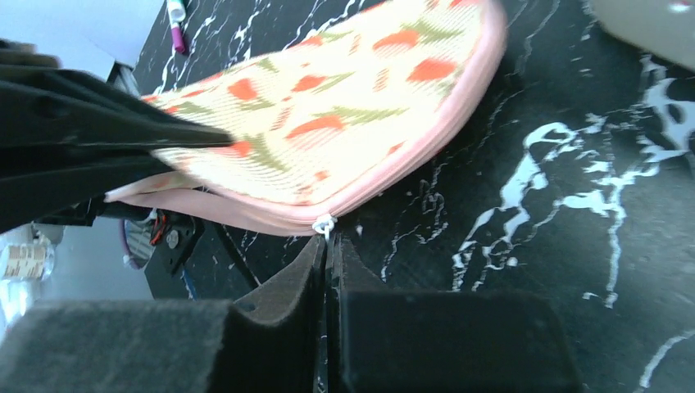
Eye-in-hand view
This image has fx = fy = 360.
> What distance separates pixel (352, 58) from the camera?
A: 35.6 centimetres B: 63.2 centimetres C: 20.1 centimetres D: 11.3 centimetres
C
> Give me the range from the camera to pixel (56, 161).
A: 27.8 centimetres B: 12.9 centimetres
B
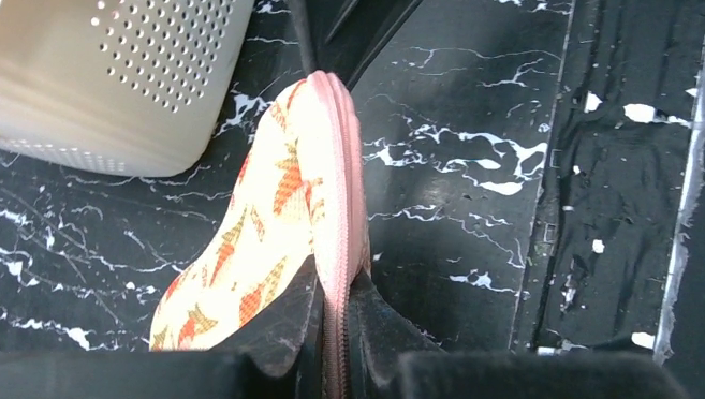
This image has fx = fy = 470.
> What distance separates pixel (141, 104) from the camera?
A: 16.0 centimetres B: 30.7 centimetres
B
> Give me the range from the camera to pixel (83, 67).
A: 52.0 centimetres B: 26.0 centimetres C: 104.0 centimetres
B
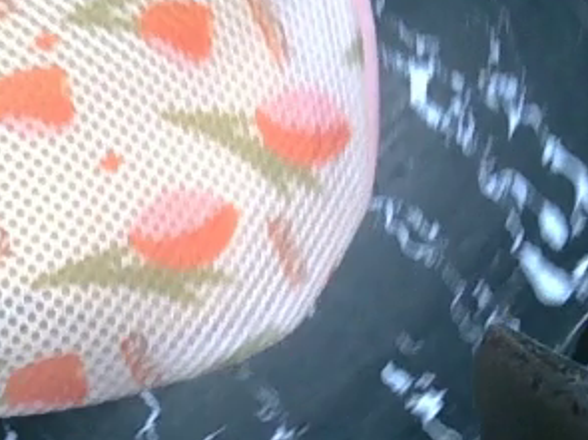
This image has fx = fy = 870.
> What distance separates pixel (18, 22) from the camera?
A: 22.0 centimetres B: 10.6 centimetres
A
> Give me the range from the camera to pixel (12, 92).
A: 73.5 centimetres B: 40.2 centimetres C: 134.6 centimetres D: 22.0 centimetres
D
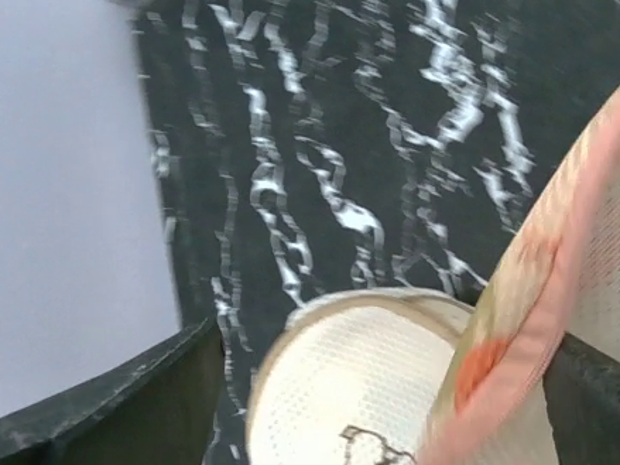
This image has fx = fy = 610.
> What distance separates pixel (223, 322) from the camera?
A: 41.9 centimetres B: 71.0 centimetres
A
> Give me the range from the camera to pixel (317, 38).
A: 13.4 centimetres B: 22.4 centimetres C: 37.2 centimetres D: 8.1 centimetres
C
